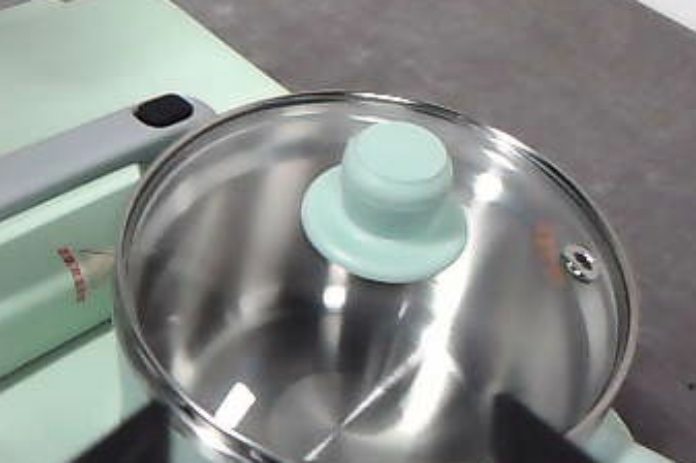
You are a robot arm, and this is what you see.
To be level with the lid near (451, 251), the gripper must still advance 14.1 centimetres.
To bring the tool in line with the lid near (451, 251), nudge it right.
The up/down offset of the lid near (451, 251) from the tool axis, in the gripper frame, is 3.7 centimetres down.
